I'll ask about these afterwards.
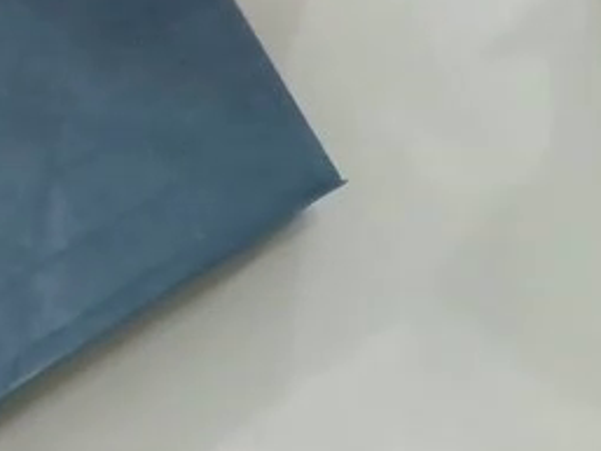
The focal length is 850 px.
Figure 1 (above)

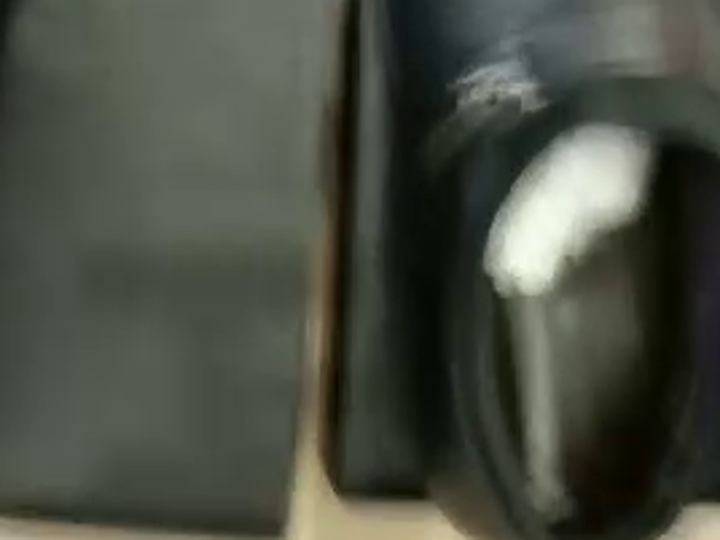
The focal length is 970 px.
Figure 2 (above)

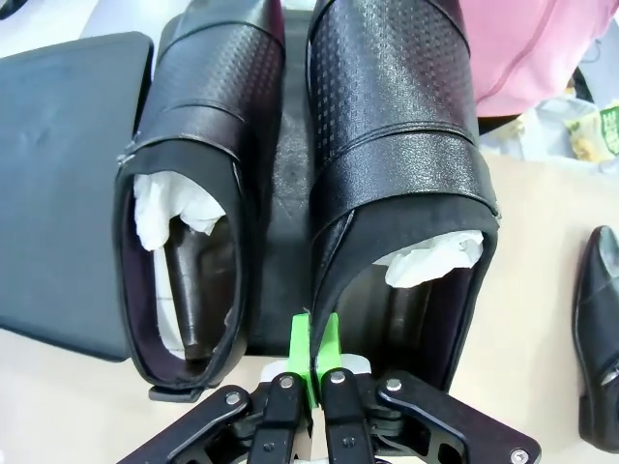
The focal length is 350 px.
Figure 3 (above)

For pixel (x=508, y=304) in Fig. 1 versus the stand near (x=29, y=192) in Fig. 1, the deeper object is pixel (x=508, y=304) in Fig. 1.
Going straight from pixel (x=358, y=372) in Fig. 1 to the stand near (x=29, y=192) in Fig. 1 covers 7.8 inches.
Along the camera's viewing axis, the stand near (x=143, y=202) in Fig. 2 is 11.3 inches out.
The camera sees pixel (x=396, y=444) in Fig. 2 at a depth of 11.9 inches.
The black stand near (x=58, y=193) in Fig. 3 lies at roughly 8.7 inches from the camera.
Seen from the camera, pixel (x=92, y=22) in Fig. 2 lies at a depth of 11.1 inches.
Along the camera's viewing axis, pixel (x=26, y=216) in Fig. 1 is 15.0 inches out.
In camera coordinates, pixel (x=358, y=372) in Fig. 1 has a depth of 17.9 inches.
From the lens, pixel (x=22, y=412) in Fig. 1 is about 16.4 inches away.
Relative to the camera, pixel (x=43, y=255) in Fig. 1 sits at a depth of 14.9 inches.
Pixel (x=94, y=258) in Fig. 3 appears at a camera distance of 8.9 inches.
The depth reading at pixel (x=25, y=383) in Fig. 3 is 10.7 inches.
